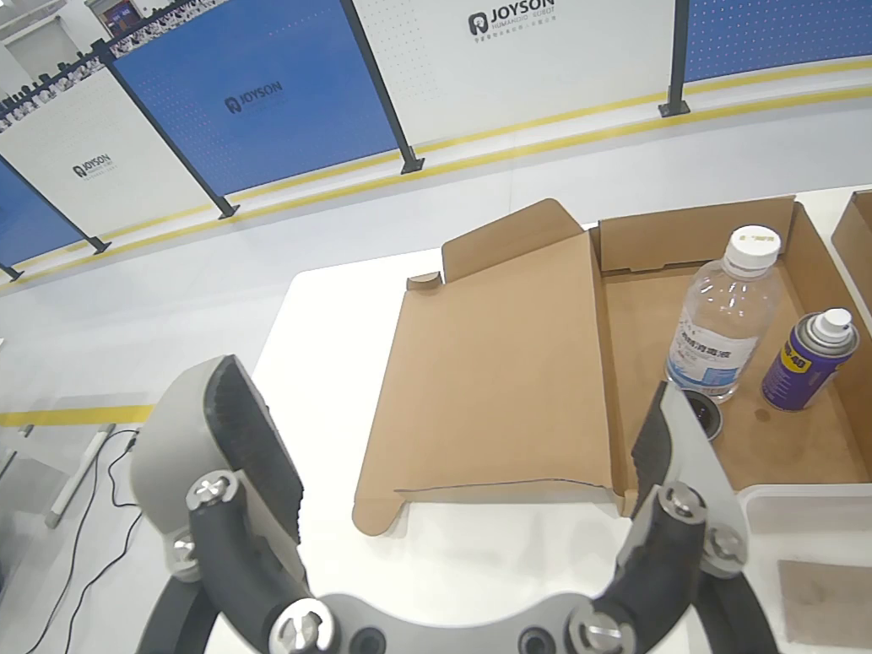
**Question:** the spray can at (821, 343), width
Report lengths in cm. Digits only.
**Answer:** 4.4

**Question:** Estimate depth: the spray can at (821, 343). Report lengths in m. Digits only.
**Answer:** 0.291

